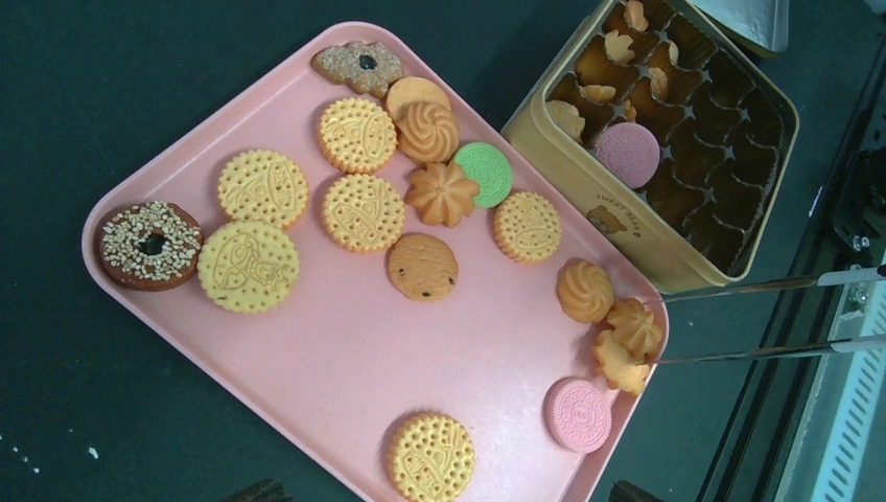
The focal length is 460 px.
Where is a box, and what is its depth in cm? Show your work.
Pixel: (724, 169)
Edges: (568, 41), (762, 230)
Size in pixels = sqrt((762 - 568)^2 + (230 - 41)^2) = 271 px
Physical size: about 18.5 cm
Distance from the camera = focal length * physical size / size in pixels = 460 * 18.5 / 271 = 31.4 cm
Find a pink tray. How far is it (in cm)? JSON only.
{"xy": [358, 356], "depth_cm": 25.1}
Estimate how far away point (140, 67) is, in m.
0.248
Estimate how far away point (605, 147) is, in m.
0.290
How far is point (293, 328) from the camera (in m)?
0.242
